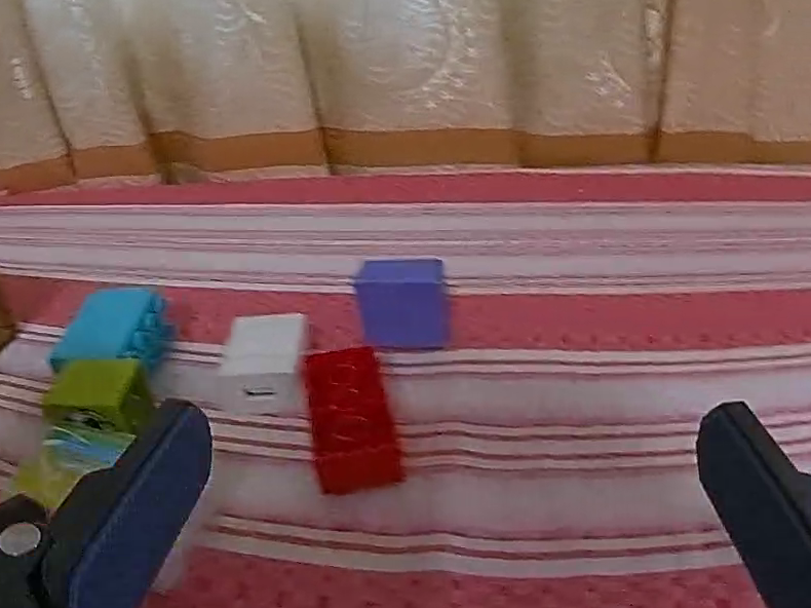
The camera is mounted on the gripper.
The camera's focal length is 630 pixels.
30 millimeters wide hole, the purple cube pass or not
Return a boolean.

false

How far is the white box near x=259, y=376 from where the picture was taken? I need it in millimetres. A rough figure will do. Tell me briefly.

The camera is 249 millimeters from the white box near x=259, y=376.

